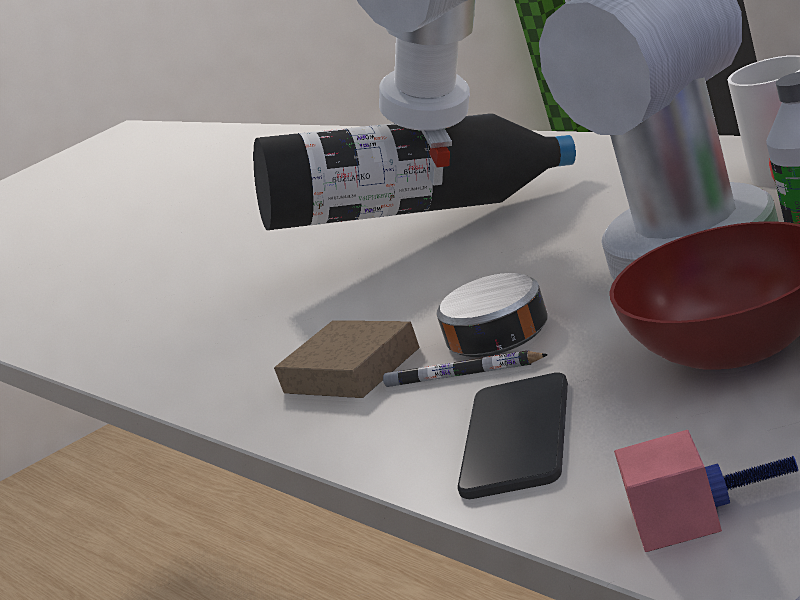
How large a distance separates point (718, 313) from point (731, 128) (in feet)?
9.983

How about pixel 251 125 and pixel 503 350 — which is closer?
pixel 503 350

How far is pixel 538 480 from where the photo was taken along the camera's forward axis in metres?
0.910

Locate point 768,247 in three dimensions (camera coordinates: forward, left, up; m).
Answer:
(1.031, -0.267, 0.038)

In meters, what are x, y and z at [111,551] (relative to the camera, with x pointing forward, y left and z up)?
(2.903, 0.589, -0.514)

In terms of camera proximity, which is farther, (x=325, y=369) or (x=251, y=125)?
(x=251, y=125)

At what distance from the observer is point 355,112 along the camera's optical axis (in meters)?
3.720

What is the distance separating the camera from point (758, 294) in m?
1.033

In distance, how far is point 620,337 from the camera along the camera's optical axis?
42.18 inches

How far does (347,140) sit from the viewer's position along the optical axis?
1.328 metres

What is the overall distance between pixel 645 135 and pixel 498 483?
0.325m

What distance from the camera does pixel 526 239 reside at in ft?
4.323

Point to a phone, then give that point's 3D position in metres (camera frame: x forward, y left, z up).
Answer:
(515,436), at (0.965, -0.078, -0.093)

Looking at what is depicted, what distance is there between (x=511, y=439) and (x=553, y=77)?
0.305 meters

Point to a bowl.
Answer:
(715, 289)

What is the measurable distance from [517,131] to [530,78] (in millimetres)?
2663

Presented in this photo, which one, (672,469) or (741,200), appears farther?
(741,200)

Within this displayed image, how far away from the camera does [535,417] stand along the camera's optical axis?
98.1 cm

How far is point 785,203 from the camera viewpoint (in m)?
1.069
